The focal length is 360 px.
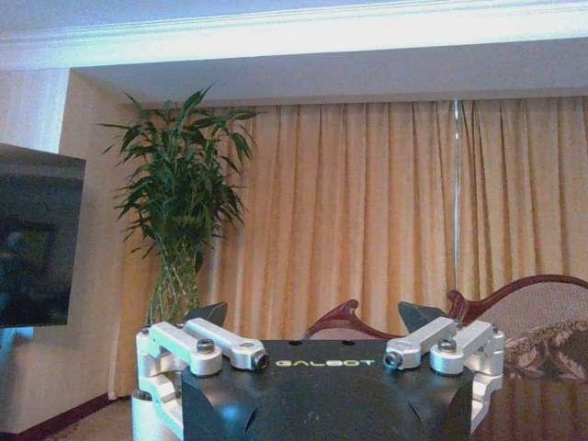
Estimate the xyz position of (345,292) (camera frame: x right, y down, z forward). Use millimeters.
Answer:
(358, 482, 2594)

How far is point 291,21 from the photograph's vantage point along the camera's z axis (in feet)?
6.795

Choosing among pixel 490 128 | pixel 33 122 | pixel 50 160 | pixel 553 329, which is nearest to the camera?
pixel 553 329

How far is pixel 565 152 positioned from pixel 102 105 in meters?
3.311

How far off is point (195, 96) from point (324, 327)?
151.5 centimetres

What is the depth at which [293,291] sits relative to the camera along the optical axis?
2667 mm

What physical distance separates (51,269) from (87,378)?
1011 mm

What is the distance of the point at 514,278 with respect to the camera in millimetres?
2452

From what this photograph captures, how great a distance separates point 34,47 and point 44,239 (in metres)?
1.343

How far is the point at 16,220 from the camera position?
1870 millimetres

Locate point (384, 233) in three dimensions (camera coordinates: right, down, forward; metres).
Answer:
(0.637, 0.061, 2.606)

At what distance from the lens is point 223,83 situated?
7.991ft

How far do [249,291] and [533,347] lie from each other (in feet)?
5.858

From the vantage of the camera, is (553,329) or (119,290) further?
(119,290)

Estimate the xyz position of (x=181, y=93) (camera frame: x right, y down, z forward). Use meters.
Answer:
(-0.825, -0.952, 2.592)

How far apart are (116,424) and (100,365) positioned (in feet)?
1.510

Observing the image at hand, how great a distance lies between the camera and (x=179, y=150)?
230.1cm

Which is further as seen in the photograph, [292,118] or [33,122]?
[292,118]

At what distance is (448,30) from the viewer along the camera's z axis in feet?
6.336

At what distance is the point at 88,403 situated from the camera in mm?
2508

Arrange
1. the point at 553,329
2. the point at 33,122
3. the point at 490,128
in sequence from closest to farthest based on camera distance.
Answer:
1. the point at 553,329
2. the point at 33,122
3. the point at 490,128

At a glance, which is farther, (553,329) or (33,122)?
(33,122)

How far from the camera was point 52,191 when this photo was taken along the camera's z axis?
1.993 m
